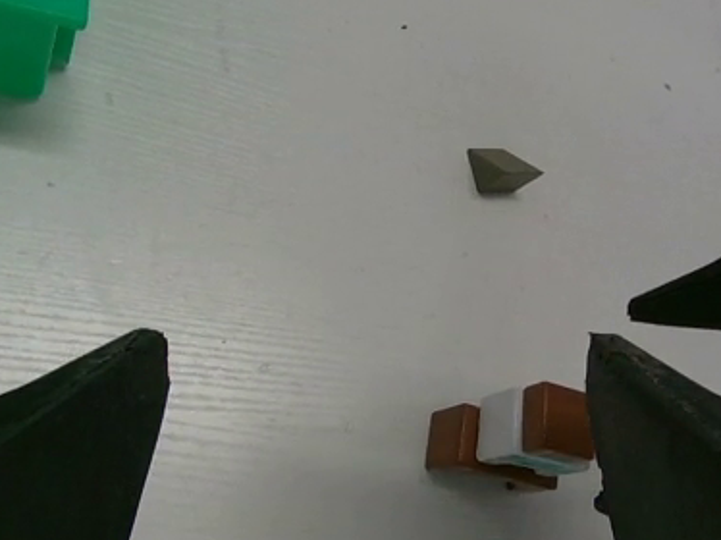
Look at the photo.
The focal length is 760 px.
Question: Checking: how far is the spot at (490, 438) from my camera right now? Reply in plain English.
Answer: The distance from the camera to the spot at (490, 438) is 34.4cm.

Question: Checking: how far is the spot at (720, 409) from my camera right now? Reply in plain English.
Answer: The distance from the camera to the spot at (720, 409) is 9.8cm.

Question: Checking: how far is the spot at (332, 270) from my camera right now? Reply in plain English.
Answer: The distance from the camera to the spot at (332, 270) is 38.4cm.

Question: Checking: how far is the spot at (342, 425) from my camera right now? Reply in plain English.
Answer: The distance from the camera to the spot at (342, 425) is 36.0cm.

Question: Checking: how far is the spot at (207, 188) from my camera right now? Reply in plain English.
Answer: The distance from the camera to the spot at (207, 188) is 36.8cm.

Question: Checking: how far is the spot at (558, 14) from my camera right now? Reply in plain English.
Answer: The distance from the camera to the spot at (558, 14) is 52.7cm.

